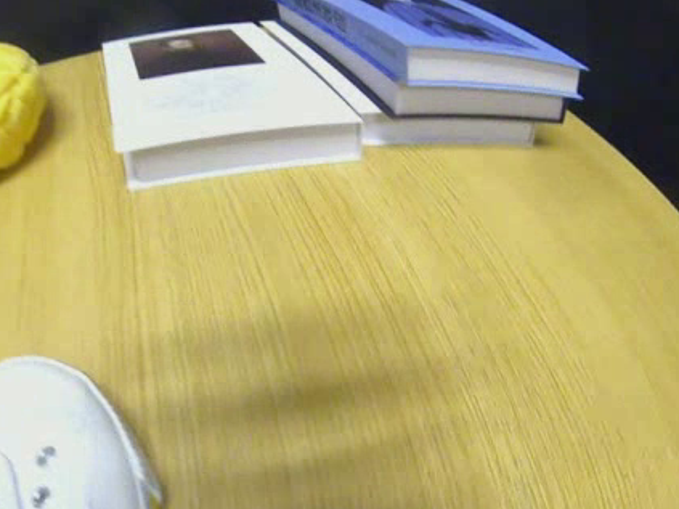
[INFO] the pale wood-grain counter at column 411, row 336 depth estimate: 28 centimetres.
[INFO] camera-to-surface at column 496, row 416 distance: 25 centimetres.
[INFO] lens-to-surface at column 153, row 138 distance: 33 centimetres.
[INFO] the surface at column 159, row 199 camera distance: 33 centimetres.
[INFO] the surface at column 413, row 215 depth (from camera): 34 centimetres.
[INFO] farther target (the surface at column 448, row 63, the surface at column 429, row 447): The surface at column 448, row 63.
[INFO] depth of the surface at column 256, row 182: 35 centimetres.
